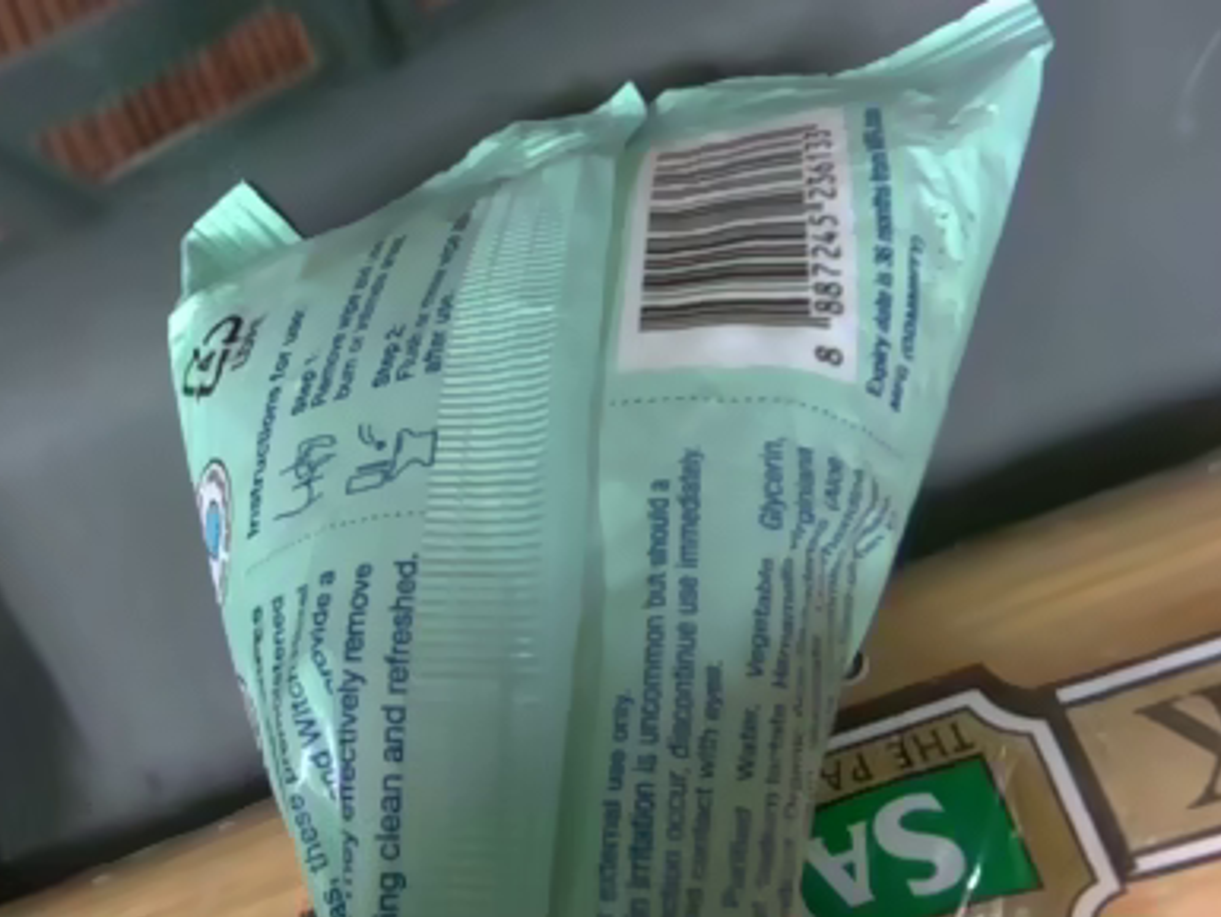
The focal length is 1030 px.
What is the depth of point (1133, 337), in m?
0.109
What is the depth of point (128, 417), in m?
0.125
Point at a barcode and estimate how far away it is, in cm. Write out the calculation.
Pixel: (727, 271)
Endpoints: (649, 230), (808, 226)
Apparent size = sqrt((808 - 649)^2 + (230 - 226)^2) = 159 px
True size: about 1.2 cm
Distance from the camera = focal length * true size / apparent size = 1030 * 1.2 / 159 = 7.8 cm
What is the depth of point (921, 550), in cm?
11.3
